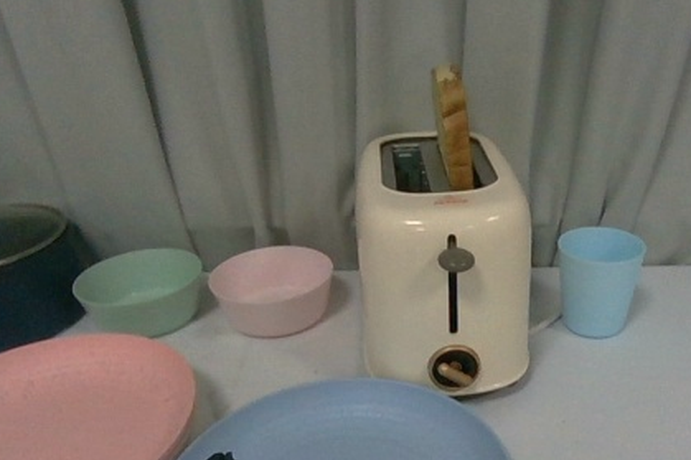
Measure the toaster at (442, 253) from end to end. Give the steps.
Real size ≈ 18.9 cm
Opposite edges: (442, 162), (442, 391)
Size in the image = 391 − 162 = 229 px
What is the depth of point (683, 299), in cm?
65.8
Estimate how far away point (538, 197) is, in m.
0.666
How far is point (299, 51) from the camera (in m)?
0.572
